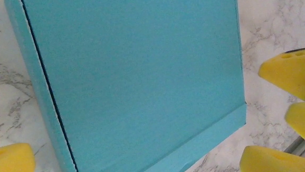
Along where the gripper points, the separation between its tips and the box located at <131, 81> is 53 mm.
